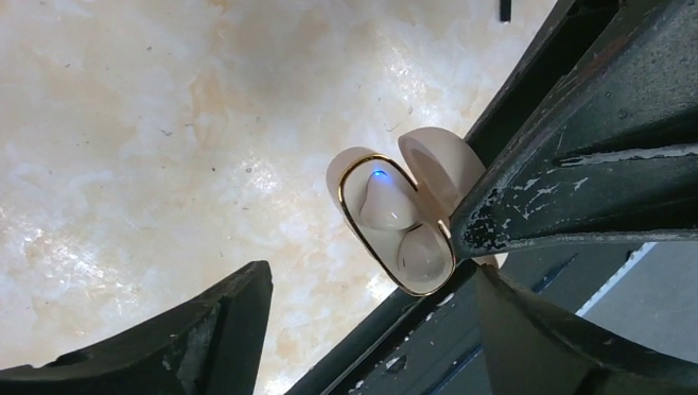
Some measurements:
The real-world distance between the spot at pixel column 240, row 82 and the spot at pixel column 418, row 165 is approximately 15 centimetres.
The distance separating the spot at pixel column 463, row 289 and the spot at pixel column 15, row 13 is roughly 31 centimetres.
The nearer to the camera, of the spot at pixel column 463, row 289 and the spot at pixel column 240, row 82, is the spot at pixel column 240, row 82.
Between the spot at pixel column 419, row 265 and the spot at pixel column 541, row 166, the one that comes first in depth is the spot at pixel column 541, row 166.
Taking depth into account, the spot at pixel column 541, row 166 and the spot at pixel column 419, row 265 are 5 centimetres apart.
The spot at pixel column 15, row 13 has a depth from the camera of 21 centimetres.
The depth at the spot at pixel column 418, row 165 is 13 centimetres.
From the viewpoint of this photo, the spot at pixel column 621, row 218 is 12 centimetres away.
